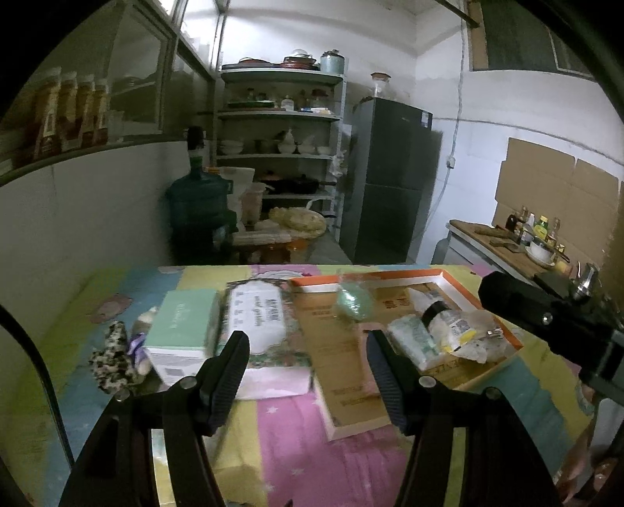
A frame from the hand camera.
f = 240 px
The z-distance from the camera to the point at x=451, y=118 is 1475 millimetres.
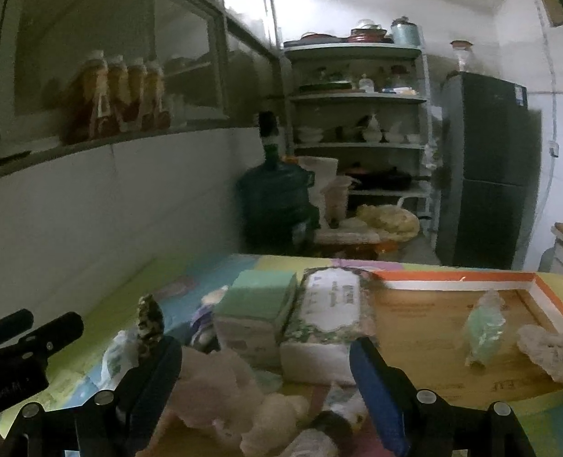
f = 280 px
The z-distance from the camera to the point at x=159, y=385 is 79 millimetres.
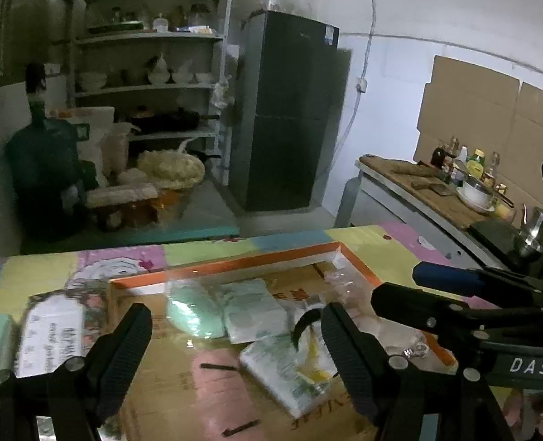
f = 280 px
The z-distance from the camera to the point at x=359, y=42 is 1659 millimetres.
